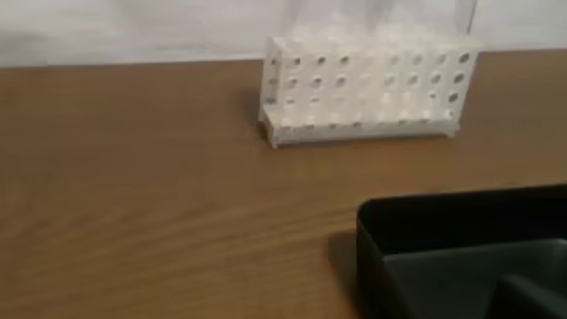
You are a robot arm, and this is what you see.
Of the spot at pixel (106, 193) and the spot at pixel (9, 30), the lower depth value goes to the spot at pixel (106, 193).
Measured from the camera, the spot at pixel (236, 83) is 59.9 centimeters away.
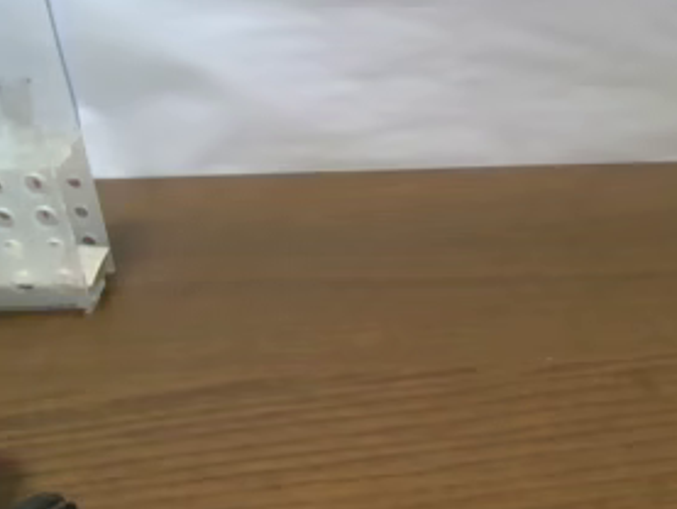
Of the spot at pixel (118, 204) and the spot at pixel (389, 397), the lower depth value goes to the spot at pixel (389, 397).
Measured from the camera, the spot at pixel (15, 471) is 36.8 centimeters away.
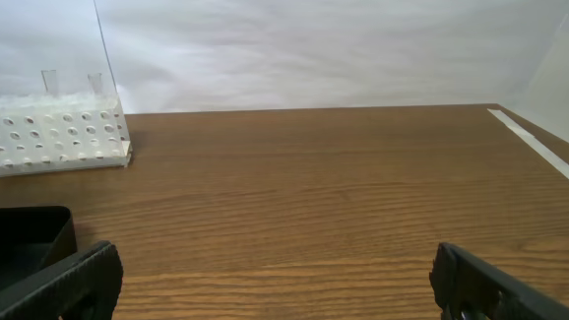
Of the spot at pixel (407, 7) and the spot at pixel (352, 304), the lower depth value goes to the spot at pixel (352, 304).
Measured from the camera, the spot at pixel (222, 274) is 30.0 centimeters away.
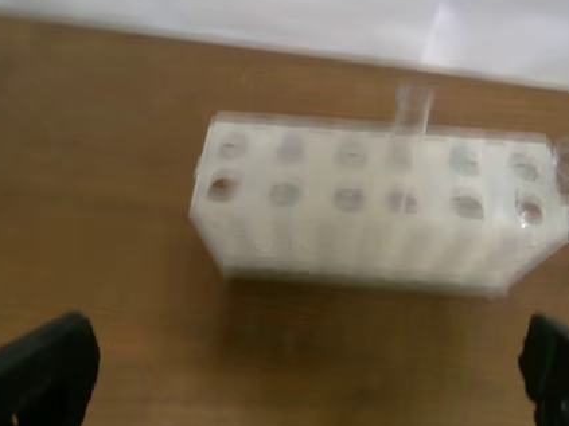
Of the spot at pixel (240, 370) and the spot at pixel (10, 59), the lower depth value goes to the spot at pixel (240, 370).
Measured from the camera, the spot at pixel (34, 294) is 29.6 centimeters away.
